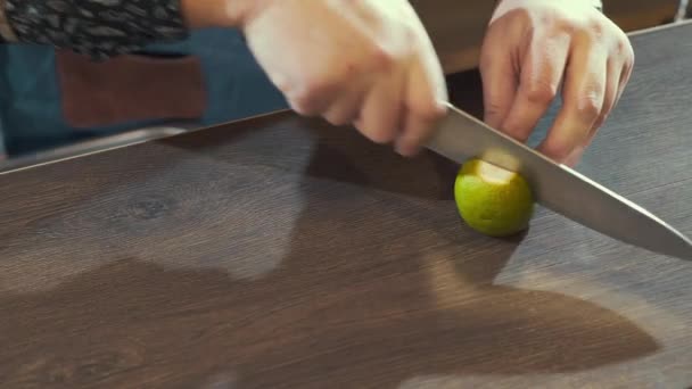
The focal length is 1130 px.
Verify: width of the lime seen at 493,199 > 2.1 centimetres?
yes
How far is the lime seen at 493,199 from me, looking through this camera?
roughly 68.8 centimetres
